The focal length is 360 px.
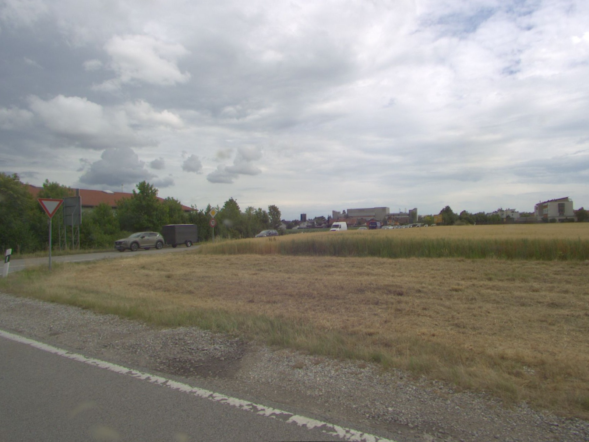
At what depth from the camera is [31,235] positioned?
35.3 metres

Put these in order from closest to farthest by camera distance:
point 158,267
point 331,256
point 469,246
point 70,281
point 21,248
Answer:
point 70,281, point 158,267, point 469,246, point 331,256, point 21,248

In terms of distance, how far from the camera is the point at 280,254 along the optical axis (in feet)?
65.7

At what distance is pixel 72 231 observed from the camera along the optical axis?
3958 cm

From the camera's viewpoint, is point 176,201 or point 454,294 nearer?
point 454,294

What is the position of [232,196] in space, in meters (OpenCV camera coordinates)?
(-10.86, -4.06, 64.50)

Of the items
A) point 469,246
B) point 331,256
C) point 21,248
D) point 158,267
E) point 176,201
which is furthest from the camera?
point 176,201

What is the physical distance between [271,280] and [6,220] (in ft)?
111

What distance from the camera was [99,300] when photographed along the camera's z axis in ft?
26.8

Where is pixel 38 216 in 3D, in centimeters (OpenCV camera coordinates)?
(-2561, -40, 3762)

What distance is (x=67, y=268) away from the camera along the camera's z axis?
1524cm

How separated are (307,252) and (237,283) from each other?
9.99m

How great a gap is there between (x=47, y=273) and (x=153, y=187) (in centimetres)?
3802

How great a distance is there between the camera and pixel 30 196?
39725 mm

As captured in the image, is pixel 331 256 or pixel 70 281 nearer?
pixel 70 281

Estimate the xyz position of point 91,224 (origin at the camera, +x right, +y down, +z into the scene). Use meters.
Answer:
(-21.99, 0.34, 40.30)

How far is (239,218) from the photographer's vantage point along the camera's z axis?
6495 cm

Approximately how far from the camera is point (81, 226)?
39.8m

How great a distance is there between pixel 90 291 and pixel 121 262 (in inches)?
317

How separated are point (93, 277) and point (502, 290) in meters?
12.8

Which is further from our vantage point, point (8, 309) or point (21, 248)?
point (21, 248)

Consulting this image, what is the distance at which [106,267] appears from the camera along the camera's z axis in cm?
1537

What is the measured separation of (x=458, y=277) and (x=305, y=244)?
435 inches
